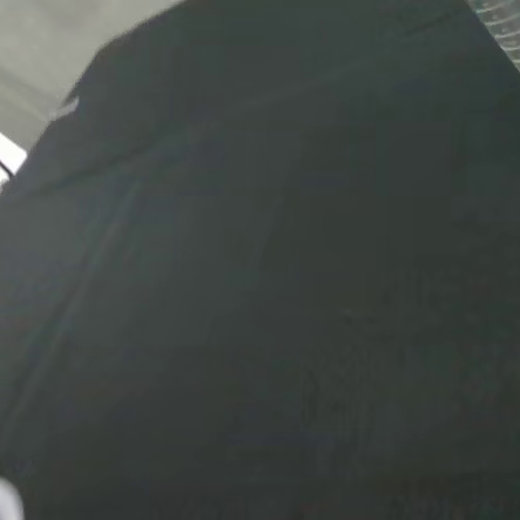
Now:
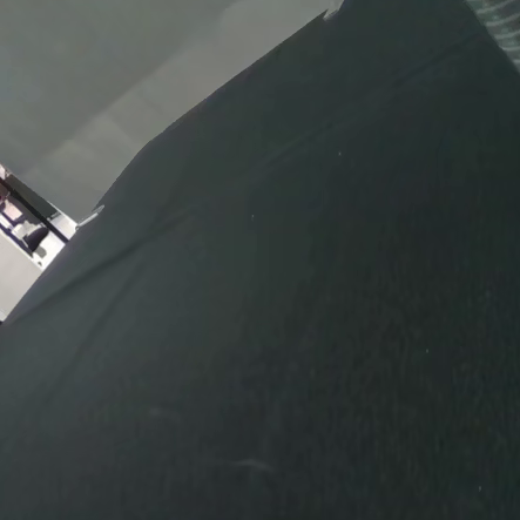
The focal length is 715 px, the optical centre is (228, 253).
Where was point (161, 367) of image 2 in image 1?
[226, 247]
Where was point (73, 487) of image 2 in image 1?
[170, 331]
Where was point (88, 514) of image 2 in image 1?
[197, 348]
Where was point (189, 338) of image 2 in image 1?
[248, 226]
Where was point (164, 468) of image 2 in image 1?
[262, 316]
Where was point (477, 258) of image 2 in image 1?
[502, 182]
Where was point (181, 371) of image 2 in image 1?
[250, 250]
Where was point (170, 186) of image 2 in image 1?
[166, 90]
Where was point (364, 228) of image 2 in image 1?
[401, 152]
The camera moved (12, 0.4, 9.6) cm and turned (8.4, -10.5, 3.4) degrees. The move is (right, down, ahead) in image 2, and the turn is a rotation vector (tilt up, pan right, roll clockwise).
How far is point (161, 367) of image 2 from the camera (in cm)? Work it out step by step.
In image 1: (226, 247)
Lens distortion: small
With the camera's turn undone = (226, 247) rotated by (-8.4, 10.5, -3.4) degrees = (362, 350)
Shift in x = 362 - 161 = 201 px
Pixels from centre = 362 - 228 = 134 px
Depth = (focal length * move right - pixels from centre * move ahead) / shift = (715 * 12 - 134 * 9.6) / 201 = (8580 - 1286.4) / 201 = 7293.6 / 201 = 36.3 cm
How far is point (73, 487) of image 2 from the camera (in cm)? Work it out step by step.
In image 1: (170, 331)
Lens distortion: small
With the camera's turn undone = (170, 331) rotated by (-8.4, 10.5, -3.4) degrees = (310, 440)
Shift in x = 310 - 73 = 237 px
Pixels from centre = 310 - 228 = 82 px
Depth = (focal length * move right - pixels from centre * move ahead) / shift = (715 * 12 - 82 * 9.6) / 237 = (8580 - 787.2) / 237 = 7792.8 / 237 = 32.9 cm
